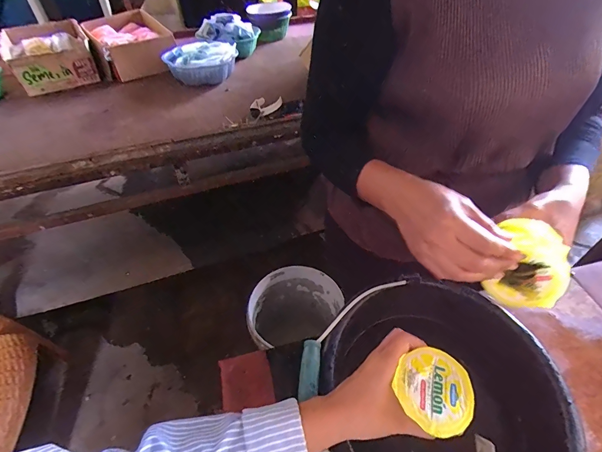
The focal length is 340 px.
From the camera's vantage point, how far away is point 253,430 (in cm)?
30.7

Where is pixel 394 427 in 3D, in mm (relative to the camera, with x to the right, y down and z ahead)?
(86, 185, 310)

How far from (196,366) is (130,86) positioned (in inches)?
42.45

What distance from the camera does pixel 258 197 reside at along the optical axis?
4.084 feet

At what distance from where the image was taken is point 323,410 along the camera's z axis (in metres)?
0.322

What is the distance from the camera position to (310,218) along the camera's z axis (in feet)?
4.571

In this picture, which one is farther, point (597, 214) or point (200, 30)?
point (597, 214)

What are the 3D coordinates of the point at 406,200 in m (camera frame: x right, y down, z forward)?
(0.122, -0.030, 0.393)

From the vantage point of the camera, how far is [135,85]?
1.202 metres

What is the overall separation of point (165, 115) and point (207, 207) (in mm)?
319

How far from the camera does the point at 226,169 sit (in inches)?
42.72

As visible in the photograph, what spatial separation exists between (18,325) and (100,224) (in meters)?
0.388

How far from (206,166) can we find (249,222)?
0.335 metres

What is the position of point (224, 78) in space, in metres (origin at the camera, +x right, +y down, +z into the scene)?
(-0.291, -0.559, 1.283)

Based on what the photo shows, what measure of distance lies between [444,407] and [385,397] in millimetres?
56

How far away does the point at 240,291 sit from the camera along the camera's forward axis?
143.9 cm

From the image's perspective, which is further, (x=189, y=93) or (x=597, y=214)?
(x=597, y=214)

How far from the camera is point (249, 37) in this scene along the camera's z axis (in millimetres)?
1455

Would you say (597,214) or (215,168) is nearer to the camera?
(215,168)

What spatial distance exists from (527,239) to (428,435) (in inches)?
8.69

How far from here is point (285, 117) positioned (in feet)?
3.285

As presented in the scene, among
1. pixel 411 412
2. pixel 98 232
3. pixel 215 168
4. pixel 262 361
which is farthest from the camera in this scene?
pixel 98 232

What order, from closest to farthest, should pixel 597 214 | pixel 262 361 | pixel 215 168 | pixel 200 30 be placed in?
1. pixel 262 361
2. pixel 215 168
3. pixel 200 30
4. pixel 597 214
